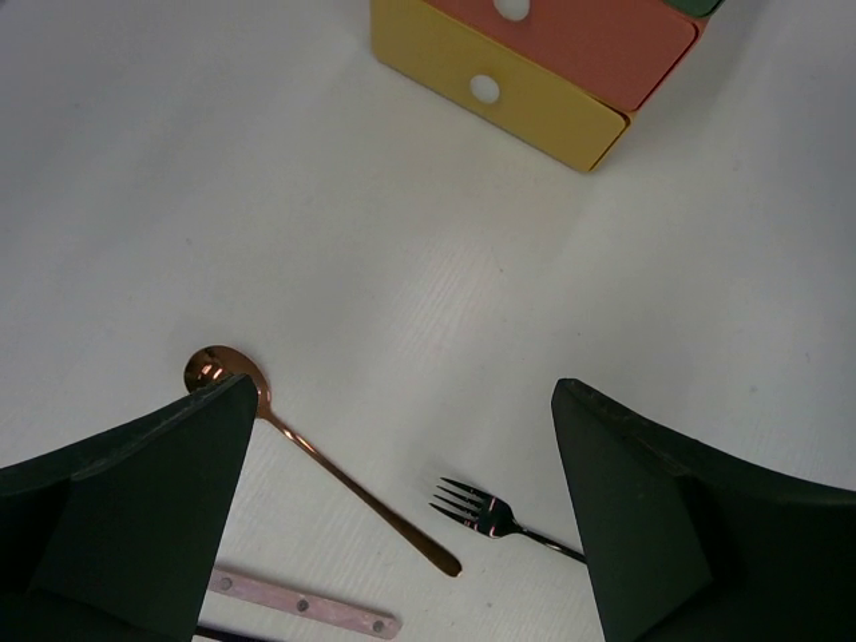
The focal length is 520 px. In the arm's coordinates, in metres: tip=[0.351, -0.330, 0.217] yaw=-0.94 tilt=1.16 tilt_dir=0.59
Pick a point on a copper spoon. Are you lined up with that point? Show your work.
Copper spoon: at (211, 364)
Going straight down, the gripper lands at: (382, 437)
Gap right in the image ≈ -0.101 m
Gap up in the image ≈ 0.038 m
Image right, in the arm's axes = (cos(yaw), sin(yaw)) = (cos(-0.94), sin(-0.94)) = (0.590, -0.808)
Image up, in the arm's axes = (-sin(yaw), cos(yaw)) = (0.808, 0.590)
Move = gap right · image right + gap up · image up = -0.101 · (0.590, -0.808) + 0.038 · (0.808, 0.590) = (-0.029, 0.104) m
Target = tip + move = (0.351, -0.330) + (-0.029, 0.104) = (0.322, -0.226) m
Length of the move = √((-0.029)² + 0.104²) = 0.108 m
Lined up (within 0.02 m)? 0.108 ≥ 0.02, so no
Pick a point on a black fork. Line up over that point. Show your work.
Black fork: at (483, 511)
Going straight down, the gripper lands at: (382, 437)
Gap right in the image ≈ 0.064 m
Gap up in the image ≈ -0.044 m
Image right, in the arm's axes = (cos(yaw), sin(yaw)) = (cos(-0.94), sin(-0.94)) = (0.590, -0.808)
Image up, in the arm's axes = (-sin(yaw), cos(yaw)) = (0.808, 0.590)
Move = gap right · image right + gap up · image up = 0.064 · (0.590, -0.808) + (-0.044) · (0.808, 0.590) = (0.002, -0.078) m
Target = tip + move = (0.351, -0.330) + (0.002, -0.078) = (0.353, -0.408) m
Length of the move = √(0.002² + (-0.078)²) = 0.078 m
Lined up already (within 0.02 m)? 0.078 ≥ 0.02, so no
